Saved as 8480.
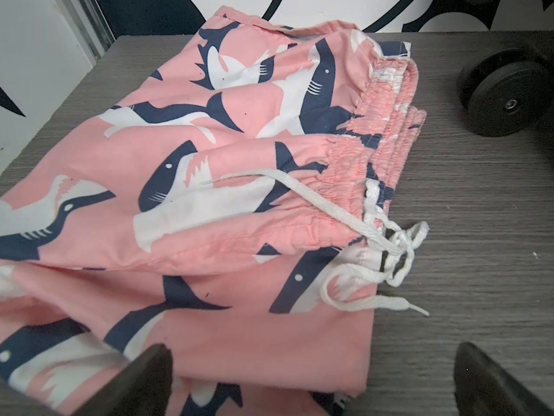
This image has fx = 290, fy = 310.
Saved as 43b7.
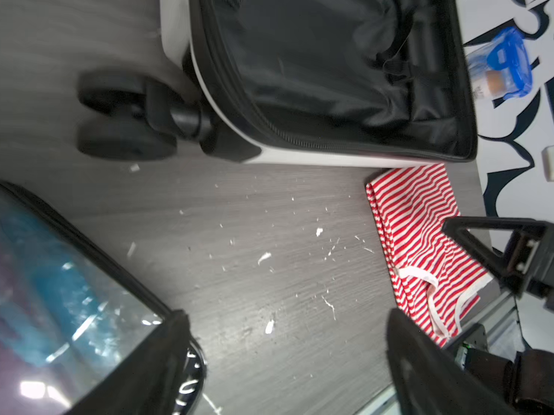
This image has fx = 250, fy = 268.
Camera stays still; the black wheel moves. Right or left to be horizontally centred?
right
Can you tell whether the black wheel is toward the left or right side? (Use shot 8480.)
right
